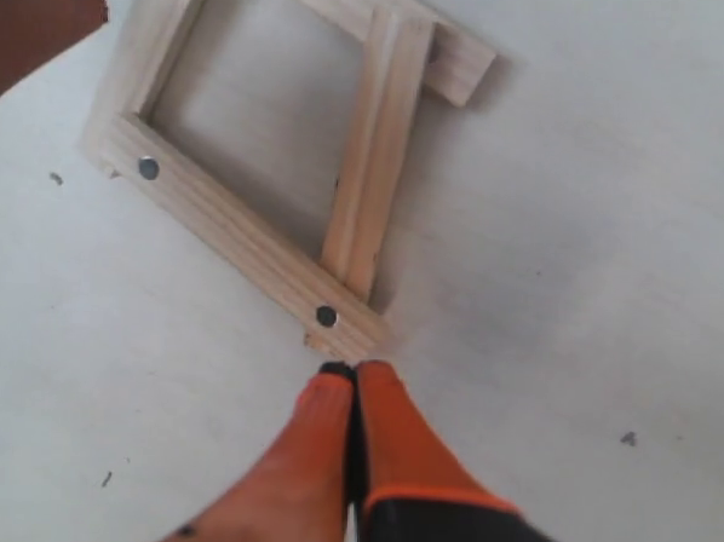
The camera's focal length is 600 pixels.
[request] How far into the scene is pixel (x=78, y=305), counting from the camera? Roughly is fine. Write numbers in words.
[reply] Twenty-four centimetres.
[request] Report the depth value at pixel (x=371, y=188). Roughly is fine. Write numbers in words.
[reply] Eighteen centimetres.
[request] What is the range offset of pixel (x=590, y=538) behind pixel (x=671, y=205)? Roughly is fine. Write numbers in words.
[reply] Four centimetres.
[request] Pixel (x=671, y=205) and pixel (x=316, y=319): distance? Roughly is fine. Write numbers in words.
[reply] Eleven centimetres.
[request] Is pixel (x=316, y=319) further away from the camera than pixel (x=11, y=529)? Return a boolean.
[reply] False
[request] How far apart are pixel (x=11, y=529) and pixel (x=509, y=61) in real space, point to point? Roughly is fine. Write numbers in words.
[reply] Thirty centimetres.
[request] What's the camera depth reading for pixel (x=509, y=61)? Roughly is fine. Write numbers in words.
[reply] Seventeen centimetres.
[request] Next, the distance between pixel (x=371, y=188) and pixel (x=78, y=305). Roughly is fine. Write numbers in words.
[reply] Thirteen centimetres.
